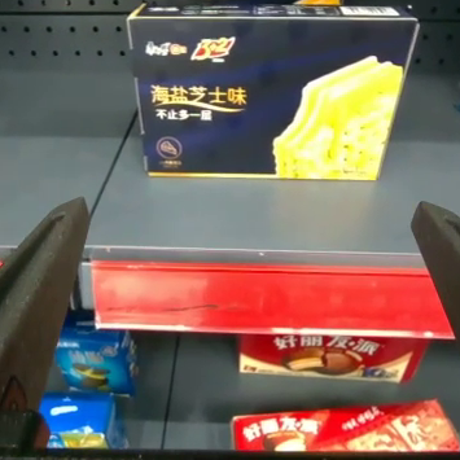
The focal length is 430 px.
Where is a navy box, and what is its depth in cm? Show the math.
Location: (272, 104)
Endpoints: (135, 86), (402, 91)
Size in the image = sqrt((402 - 135)^2 + (91 - 86)^2) = 267 px
True size ≈ 17.0 cm
Depth = focal length * true size / size in the image = 430 * 17.0 / 267 = 27.4 cm
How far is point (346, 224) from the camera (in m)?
0.273
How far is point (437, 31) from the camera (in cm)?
45.7
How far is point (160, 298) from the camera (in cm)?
25.5
